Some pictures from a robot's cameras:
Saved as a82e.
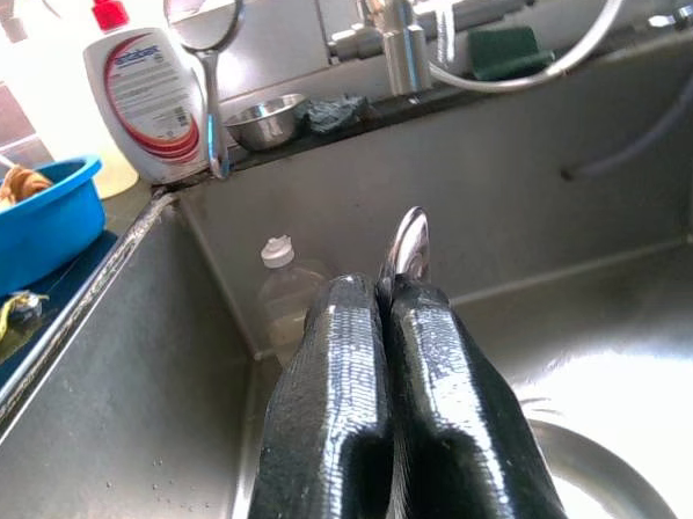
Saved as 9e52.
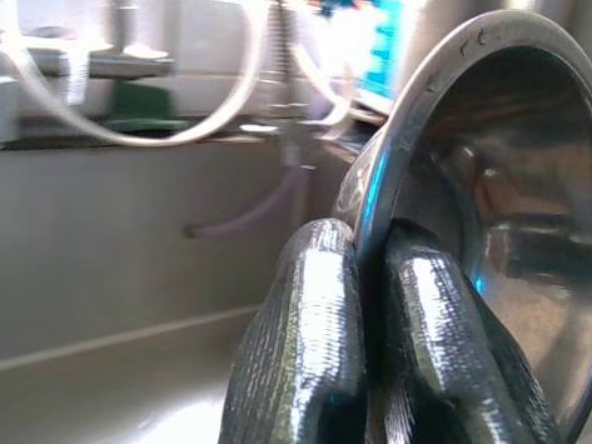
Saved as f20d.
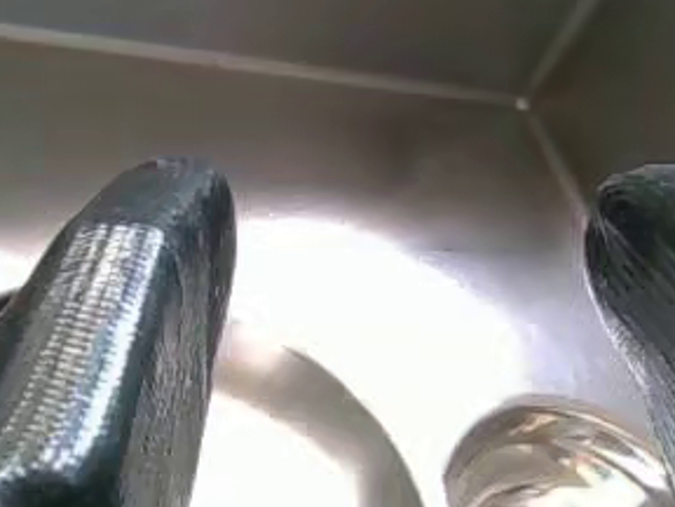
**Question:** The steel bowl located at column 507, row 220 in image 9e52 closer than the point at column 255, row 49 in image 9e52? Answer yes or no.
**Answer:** yes

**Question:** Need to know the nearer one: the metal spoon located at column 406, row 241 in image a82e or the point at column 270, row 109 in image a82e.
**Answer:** the metal spoon located at column 406, row 241 in image a82e

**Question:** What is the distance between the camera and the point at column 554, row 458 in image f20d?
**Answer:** 0.410 meters

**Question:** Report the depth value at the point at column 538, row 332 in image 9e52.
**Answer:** 0.170 meters

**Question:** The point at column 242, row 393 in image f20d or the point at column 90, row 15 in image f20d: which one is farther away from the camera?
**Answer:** the point at column 90, row 15 in image f20d

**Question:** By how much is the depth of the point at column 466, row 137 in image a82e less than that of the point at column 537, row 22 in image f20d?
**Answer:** 0.123 meters

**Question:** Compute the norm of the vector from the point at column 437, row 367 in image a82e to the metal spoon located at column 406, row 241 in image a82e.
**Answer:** 0.041 meters

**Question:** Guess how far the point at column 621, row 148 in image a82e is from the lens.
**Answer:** 0.456 meters

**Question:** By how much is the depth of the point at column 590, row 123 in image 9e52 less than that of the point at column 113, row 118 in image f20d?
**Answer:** 0.325 meters

